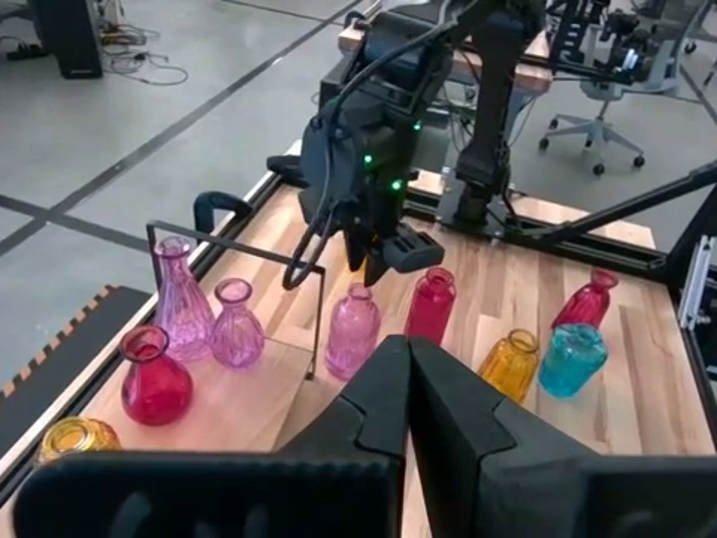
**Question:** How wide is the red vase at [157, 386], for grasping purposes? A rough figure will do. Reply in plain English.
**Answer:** The estimated width of the red vase at [157, 386] is 6 cm.

